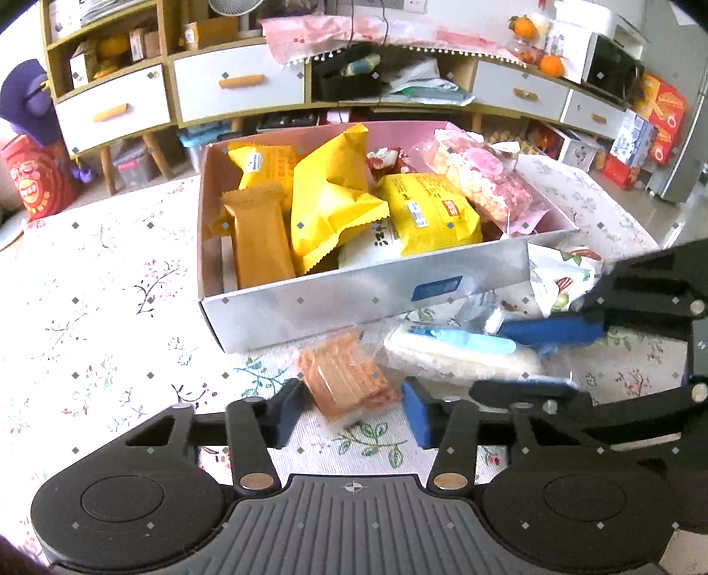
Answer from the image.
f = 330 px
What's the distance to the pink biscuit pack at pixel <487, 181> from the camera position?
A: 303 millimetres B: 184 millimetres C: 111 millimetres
B
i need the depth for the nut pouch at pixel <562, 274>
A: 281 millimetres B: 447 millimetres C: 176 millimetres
C
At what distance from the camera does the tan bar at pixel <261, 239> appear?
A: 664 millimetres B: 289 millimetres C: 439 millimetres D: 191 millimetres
D
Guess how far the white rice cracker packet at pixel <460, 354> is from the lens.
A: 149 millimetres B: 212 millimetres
A
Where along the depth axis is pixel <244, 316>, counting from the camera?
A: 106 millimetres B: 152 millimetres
B
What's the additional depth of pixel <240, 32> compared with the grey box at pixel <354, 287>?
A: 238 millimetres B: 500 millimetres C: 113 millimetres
B
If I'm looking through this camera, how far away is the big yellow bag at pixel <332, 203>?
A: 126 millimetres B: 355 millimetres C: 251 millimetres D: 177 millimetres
D
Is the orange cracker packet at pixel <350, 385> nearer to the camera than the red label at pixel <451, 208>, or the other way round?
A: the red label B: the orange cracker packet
B
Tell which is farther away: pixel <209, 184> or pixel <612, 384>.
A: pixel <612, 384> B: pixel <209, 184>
B
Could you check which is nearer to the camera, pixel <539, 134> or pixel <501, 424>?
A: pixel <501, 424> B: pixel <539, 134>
A
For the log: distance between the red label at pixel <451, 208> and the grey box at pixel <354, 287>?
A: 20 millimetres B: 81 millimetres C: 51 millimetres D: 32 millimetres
B
